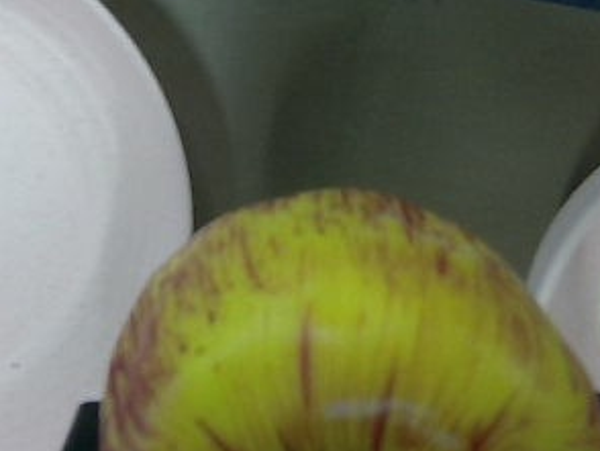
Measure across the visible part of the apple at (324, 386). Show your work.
Actual size ≈ 6.5 cm
Endpoints: (107, 386), (592, 386)
Size in the image = 592 − 107 = 485 px
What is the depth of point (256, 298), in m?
0.120
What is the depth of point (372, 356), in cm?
11.5
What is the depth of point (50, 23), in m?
0.305
